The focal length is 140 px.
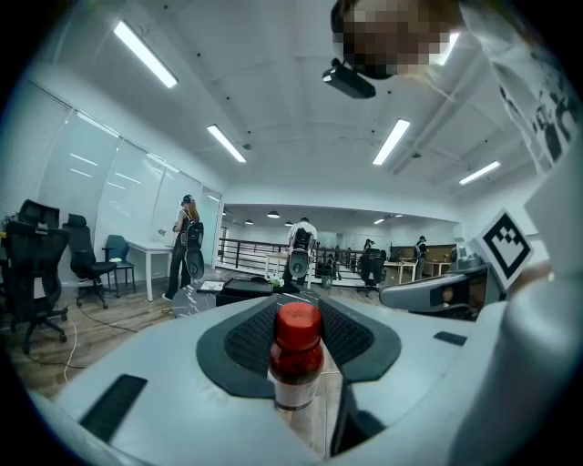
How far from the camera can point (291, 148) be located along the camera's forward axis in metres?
3.655

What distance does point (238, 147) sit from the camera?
11.271ft

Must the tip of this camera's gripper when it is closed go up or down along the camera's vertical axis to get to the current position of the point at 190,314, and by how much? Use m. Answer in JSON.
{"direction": "down", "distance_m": 0.258}

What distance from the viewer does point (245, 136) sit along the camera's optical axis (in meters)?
3.142

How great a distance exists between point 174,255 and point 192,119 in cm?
307.2

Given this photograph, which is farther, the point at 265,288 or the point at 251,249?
the point at 251,249

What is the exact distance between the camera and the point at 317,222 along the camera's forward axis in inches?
216.68

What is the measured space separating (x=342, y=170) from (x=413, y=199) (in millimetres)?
2419

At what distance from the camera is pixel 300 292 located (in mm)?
853

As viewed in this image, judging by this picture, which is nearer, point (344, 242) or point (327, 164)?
point (327, 164)

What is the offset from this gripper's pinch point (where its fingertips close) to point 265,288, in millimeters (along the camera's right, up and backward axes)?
(-152, -234, -538)

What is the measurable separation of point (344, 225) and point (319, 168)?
2507 mm

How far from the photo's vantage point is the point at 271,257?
2867 millimetres

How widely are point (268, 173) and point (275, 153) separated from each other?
0.677 meters

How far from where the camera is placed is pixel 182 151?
2.447 metres

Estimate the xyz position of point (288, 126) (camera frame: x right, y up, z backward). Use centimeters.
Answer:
(-14.9, 260.2, -291.5)

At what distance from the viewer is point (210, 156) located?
3.324m

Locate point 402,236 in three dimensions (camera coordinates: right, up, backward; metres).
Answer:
(4.569, -0.197, -4.941)

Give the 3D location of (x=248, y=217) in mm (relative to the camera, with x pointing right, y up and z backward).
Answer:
(-2049, 607, -5903)

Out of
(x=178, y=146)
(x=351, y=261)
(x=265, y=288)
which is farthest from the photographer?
(x=351, y=261)

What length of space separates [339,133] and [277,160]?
84.13 inches

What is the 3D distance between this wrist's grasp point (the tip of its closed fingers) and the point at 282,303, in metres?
0.645

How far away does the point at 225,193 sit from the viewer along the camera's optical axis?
14.065 feet

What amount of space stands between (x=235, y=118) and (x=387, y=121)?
3.470m

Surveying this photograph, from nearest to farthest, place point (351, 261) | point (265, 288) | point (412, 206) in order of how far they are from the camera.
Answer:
point (265, 288) → point (412, 206) → point (351, 261)

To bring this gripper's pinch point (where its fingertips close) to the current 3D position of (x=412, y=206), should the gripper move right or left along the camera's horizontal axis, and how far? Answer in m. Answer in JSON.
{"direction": "right", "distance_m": 3.577}
